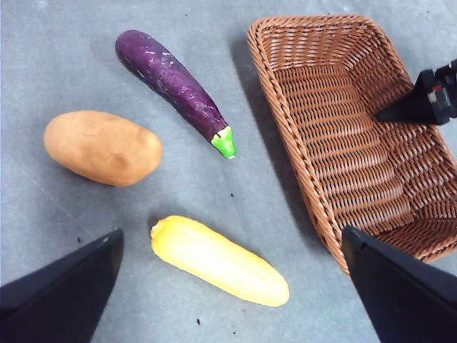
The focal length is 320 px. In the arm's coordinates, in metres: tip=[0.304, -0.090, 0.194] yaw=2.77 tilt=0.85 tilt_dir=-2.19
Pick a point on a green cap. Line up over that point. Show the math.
Green cap: at (223, 141)
Where the gripper would land: (178, 289)
Error right in the picture ≈ 0.032 m
Error up in the picture ≈ 0.144 m
Picture right, in the arm's axes = (cos(yaw), sin(yaw)) = (cos(2.77), sin(2.77)) = (-0.932, 0.363)
Picture up, in the arm's axes = (-sin(yaw), cos(yaw)) = (-0.363, -0.932)
Move = error right × picture right + error up × picture up = 0.032 × (-0.932, 0.363) + 0.144 × (-0.363, -0.932) = (-0.082, -0.123) m
New position = tip + move = (0.304, -0.090) + (-0.082, -0.123) = (0.222, -0.213) m
Length of the move = √((-0.082)² + (-0.123)²) = 0.148 m
Already lined up (within 0.02 m)? 0.148 ≥ 0.02, so no
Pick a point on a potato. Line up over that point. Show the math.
Potato: at (101, 146)
Where the gripper would land: (178, 289)
Error right in the picture ≈ -0.077 m
Error up in the picture ≈ 0.100 m
Picture right, in the arm's axes = (cos(yaw), sin(yaw)) = (cos(2.77), sin(2.77)) = (-0.932, 0.363)
Picture up, in the arm's axes = (-sin(yaw), cos(yaw)) = (-0.363, -0.932)
Move = error right × picture right + error up × picture up = -0.077 × (-0.932, 0.363) + 0.100 × (-0.363, -0.932) = (0.035, -0.121) m
New position = tip + move = (0.304, -0.090) + (0.035, -0.121) = (0.339, -0.211) m
Length of the move = √(0.035² + (-0.121)²) = 0.126 m
Already lined up (within 0.02 m)? 0.126 ≥ 0.02, so no
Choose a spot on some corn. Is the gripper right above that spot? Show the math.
Corn: at (184, 243)
Where the gripper would land: (178, 289)
Error right in the picture ≈ -0.003 m
Error up in the picture ≈ 0.031 m
Picture right, in the arm's axes = (cos(yaw), sin(yaw)) = (cos(2.77), sin(2.77)) = (-0.932, 0.363)
Picture up, in the arm's axes = (-sin(yaw), cos(yaw)) = (-0.363, -0.932)
Move = error right × picture right + error up × picture up = -0.003 × (-0.932, 0.363) + 0.031 × (-0.363, -0.932) = (-0.008, -0.030) m
New position = tip + move = (0.304, -0.090) + (-0.008, -0.030) = (0.296, -0.120) m
Length of the move = √((-0.008)² + (-0.030)²) = 0.031 m
Lined up (within 0.02 m)? 0.031 ≥ 0.02, so no
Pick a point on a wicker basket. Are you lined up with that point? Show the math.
Wicker basket: at (380, 178)
Where the gripper would land: (178, 289)
Error right in the picture ≈ 0.232 m
Error up in the picture ≈ 0.133 m
Picture right, in the arm's axes = (cos(yaw), sin(yaw)) = (cos(2.77), sin(2.77)) = (-0.932, 0.363)
Picture up, in the arm's axes = (-sin(yaw), cos(yaw)) = (-0.363, -0.932)
Move = error right × picture right + error up × picture up = 0.232 × (-0.932, 0.363) + 0.133 × (-0.363, -0.932) = (-0.265, -0.040) m
New position = tip + move = (0.304, -0.090) + (-0.265, -0.040) = (0.039, -0.130) m
Length of the move = √((-0.265)² + (-0.040)²) = 0.268 m
Lined up (within 0.02 m)? 0.268 ≥ 0.02, so no
